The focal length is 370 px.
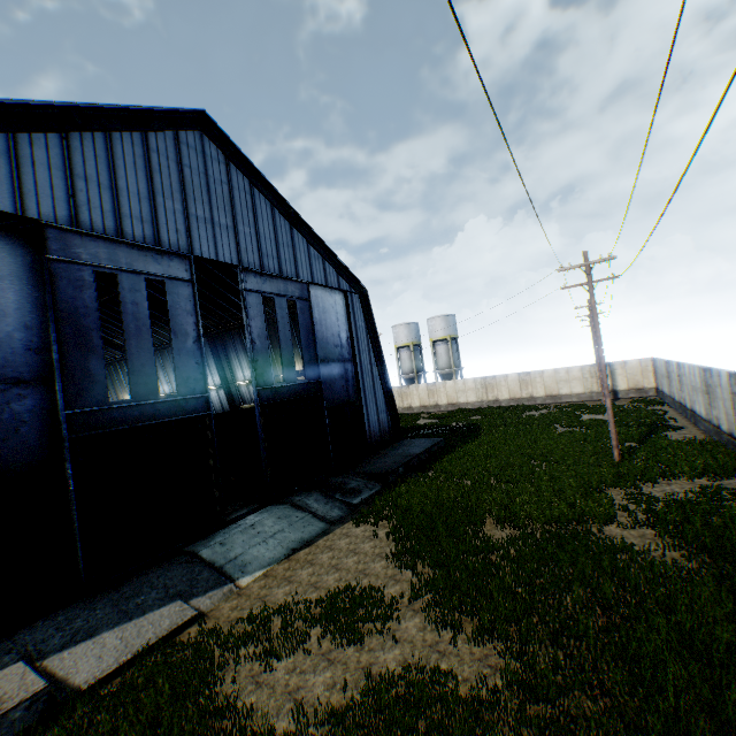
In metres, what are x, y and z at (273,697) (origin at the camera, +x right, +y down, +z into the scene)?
(-1.74, 6.05, 6.75)

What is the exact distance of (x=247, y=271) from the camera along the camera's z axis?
16.7 meters

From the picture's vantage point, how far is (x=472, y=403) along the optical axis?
43.8m

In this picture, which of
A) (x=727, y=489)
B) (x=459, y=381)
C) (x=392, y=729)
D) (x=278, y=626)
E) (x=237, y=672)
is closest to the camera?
(x=392, y=729)

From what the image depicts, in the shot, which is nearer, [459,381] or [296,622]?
[296,622]

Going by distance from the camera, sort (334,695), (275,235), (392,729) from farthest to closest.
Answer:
(275,235)
(334,695)
(392,729)

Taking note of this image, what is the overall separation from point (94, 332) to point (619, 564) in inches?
617

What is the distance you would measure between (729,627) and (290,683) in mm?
7871

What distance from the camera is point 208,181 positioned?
15.7 meters

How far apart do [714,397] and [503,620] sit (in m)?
17.0

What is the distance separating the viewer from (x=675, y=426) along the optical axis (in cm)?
2230

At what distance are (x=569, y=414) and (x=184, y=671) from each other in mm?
30322

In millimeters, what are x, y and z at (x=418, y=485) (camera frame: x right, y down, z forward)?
(2381, 5610, 17516)

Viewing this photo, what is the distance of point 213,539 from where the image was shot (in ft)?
42.2

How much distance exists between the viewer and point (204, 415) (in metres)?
13.9

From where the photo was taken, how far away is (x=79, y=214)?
11422 mm

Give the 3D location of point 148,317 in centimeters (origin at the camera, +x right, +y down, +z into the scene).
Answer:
(-754, -172, 1266)

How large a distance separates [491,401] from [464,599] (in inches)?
1432

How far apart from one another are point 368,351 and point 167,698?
2021cm

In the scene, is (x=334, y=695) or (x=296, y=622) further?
(x=296, y=622)

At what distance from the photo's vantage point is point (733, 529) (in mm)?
9828

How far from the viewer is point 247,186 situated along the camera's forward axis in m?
17.6

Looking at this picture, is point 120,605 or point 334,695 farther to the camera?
point 120,605
